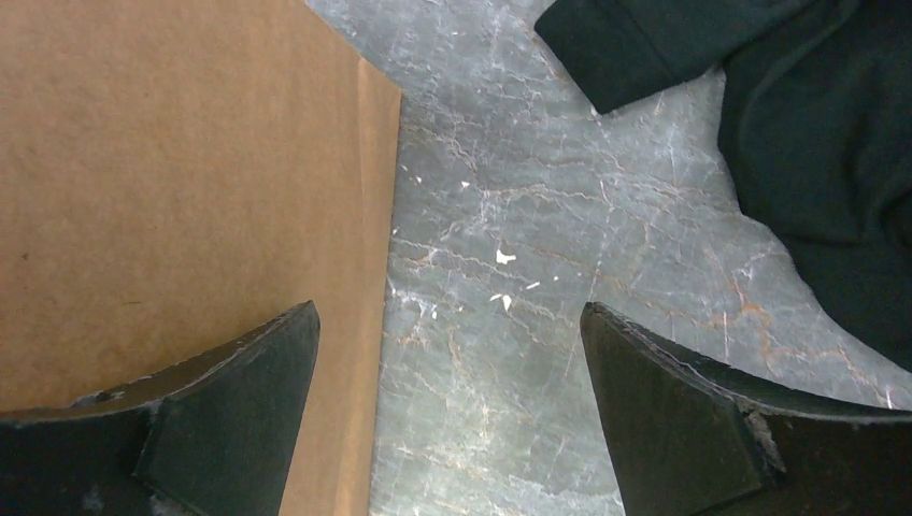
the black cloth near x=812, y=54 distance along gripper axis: 11 centimetres
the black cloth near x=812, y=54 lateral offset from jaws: 15 centimetres right
